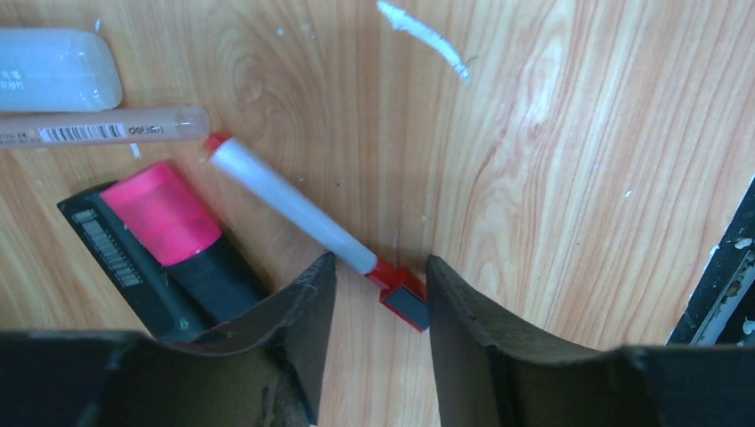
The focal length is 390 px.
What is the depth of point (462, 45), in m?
0.112
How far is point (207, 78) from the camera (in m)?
0.122
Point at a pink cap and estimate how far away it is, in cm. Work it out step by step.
Pixel: (153, 202)
Opposite edges: (131, 177), (198, 253)
Size in pixels = √((198 - 131)² + (253 - 177)²) = 101 px
Actual size ≈ 3.3 cm
Distance from the camera = focal length × actual size / size in pixels = 390 × 3.3 / 101 = 12.7 cm
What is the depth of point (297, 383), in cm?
7.7
